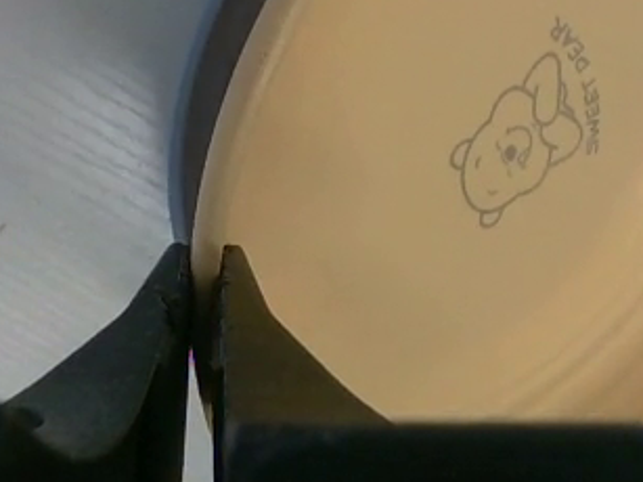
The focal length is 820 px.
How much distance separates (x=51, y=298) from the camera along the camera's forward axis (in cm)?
22.2

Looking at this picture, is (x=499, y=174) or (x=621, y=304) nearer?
(x=499, y=174)

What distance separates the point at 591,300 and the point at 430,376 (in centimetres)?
5.3

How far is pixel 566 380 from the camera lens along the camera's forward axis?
232 mm

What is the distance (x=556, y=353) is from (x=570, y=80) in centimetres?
7.9

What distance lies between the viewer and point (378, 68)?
0.151 m

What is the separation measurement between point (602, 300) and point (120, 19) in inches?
5.75

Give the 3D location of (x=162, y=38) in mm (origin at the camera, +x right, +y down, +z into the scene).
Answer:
(-39, -50, 195)

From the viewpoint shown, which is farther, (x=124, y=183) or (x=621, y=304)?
(x=621, y=304)

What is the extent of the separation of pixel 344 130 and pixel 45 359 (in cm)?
12.7

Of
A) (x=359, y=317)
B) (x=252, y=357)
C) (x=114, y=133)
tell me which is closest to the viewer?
(x=252, y=357)

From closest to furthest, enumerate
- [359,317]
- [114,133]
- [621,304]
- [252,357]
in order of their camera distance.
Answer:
[252,357], [359,317], [114,133], [621,304]

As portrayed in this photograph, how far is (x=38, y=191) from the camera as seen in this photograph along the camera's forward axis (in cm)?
20.6

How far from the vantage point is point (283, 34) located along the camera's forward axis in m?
0.120

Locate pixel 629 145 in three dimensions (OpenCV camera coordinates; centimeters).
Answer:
(7.5, -2.4, 20.7)

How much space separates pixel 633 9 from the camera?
0.184 m

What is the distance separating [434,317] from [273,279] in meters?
0.052

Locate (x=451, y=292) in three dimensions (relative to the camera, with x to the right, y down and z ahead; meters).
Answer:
(0.030, 0.012, 0.196)

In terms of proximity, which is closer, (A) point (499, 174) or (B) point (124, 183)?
(A) point (499, 174)

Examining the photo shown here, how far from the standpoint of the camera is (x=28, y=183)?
0.671ft

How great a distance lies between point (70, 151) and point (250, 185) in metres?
0.079

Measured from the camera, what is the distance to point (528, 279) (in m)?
0.211

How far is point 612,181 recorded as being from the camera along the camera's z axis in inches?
8.29
